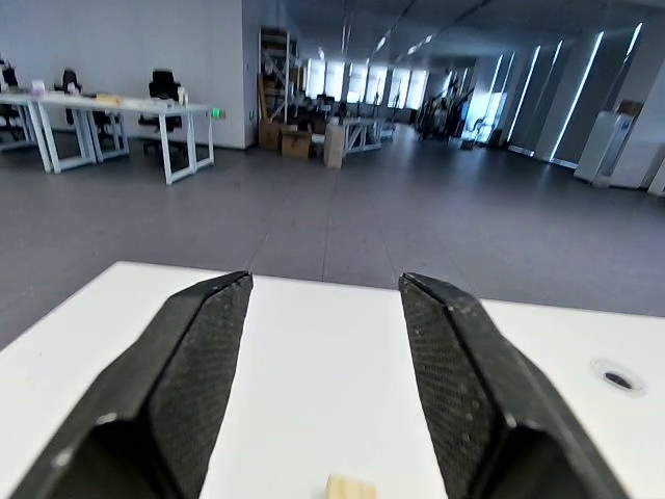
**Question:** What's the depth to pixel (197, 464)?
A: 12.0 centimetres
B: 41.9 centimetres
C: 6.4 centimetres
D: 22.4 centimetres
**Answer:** C

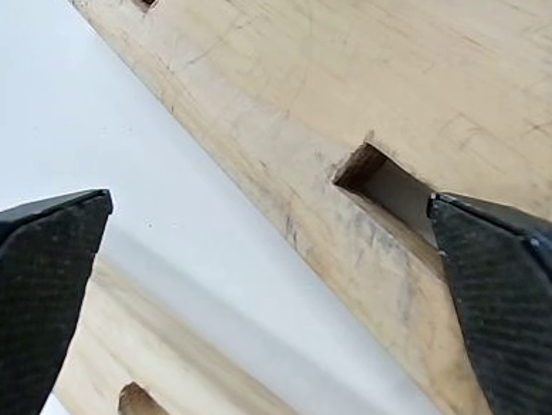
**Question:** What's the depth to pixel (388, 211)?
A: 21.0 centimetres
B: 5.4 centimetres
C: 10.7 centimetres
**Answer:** C

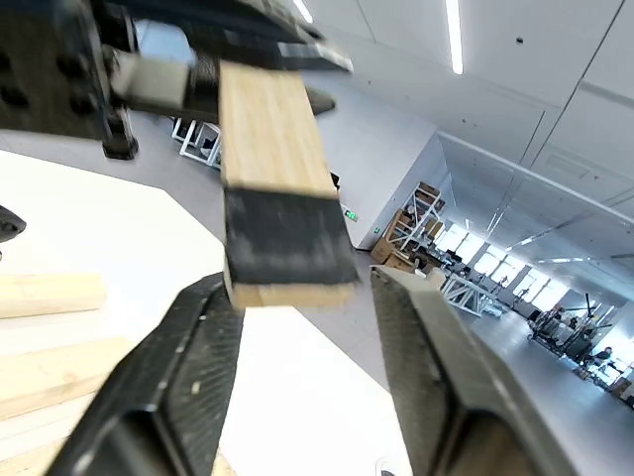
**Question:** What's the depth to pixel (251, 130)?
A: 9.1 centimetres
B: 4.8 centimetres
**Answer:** A

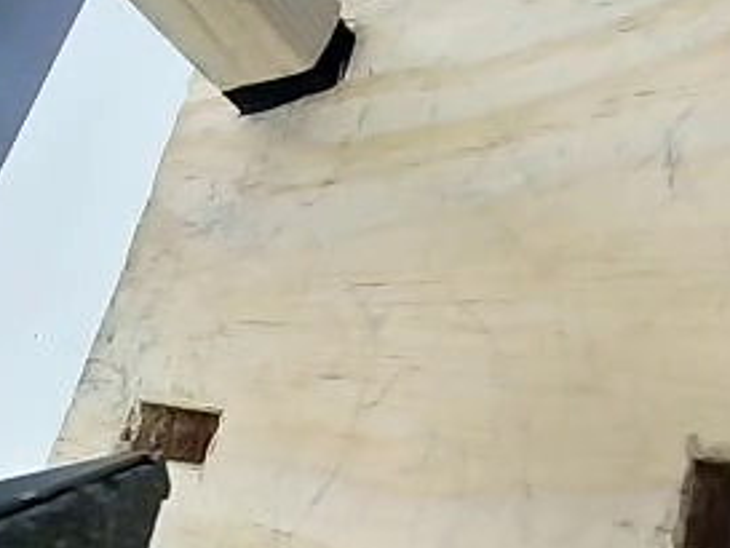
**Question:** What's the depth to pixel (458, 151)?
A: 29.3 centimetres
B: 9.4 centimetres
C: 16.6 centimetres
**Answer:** C

